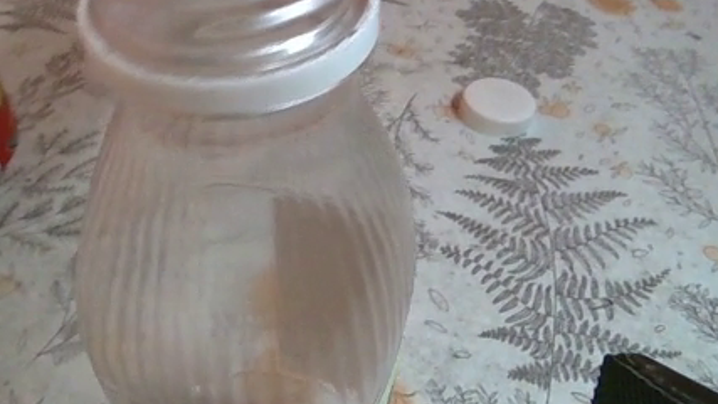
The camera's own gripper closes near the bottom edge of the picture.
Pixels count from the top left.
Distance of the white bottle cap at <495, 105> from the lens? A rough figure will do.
355 mm
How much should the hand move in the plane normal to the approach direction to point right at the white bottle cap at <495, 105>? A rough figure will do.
119 mm to the right, 58 mm down
